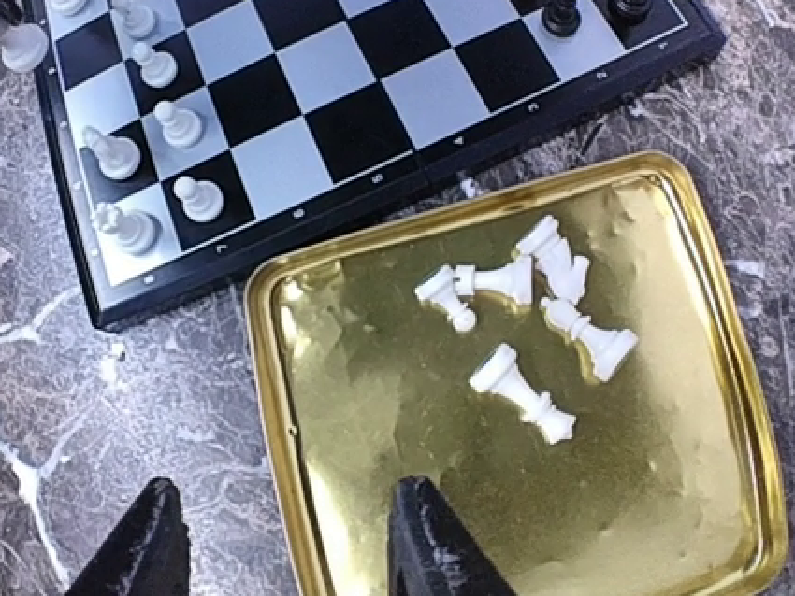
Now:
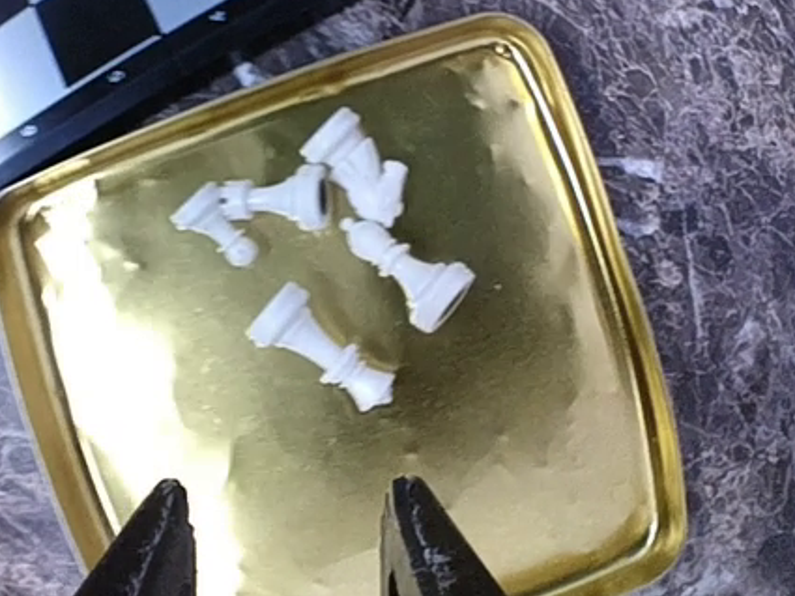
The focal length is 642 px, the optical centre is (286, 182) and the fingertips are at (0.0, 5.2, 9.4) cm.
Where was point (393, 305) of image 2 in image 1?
[576, 363]
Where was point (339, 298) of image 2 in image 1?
[533, 357]
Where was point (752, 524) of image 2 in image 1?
out of view
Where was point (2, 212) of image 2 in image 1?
[262, 278]
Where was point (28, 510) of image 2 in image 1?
[238, 538]
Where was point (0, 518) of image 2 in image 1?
[206, 545]
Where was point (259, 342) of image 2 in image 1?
[478, 389]
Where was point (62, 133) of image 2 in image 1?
[328, 218]
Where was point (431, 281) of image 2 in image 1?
[608, 343]
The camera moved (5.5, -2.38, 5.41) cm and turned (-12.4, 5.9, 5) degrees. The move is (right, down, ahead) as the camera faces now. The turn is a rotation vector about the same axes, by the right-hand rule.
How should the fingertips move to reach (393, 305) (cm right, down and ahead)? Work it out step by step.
Match in image 1: (576, 363)
Lens distortion: too large to triangulate
Estimated depth ≈ 17.2 cm
Right of the camera = (x - centre x) × depth / focal length = (393 - 286) × 17.2 / 642 = 2.9 cm
Down from the camera = (y - centre y) × depth / focal length = (305 - 182) × 17.2 / 642 = 3.3 cm
Offset = (right, down, depth) - fingertips = (2.9, 3.3, 17.2) - (0.0, 5.2, 9.4) = (2.9, -1.9, 7.8) cm
Between the fingers? no
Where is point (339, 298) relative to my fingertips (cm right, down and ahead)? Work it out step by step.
Match in image 1: (533, 357)
Lens distortion: too large to triangulate
Estimated depth ≈ 17.4 cm
Right of the camera = (x - centre x) × depth / focal length = (339 - 286) × 17.4 / 642 = 1.4 cm
Down from the camera = (y - centre y) × depth / focal length = (298 - 182) × 17.4 / 642 = 3.1 cm
Offset = (right, down, depth) - fingertips = (1.4, 3.1, 17.4) - (0.0, 5.2, 9.4) = (1.4, -2.1, 8.0) cm
Between the fingers? no
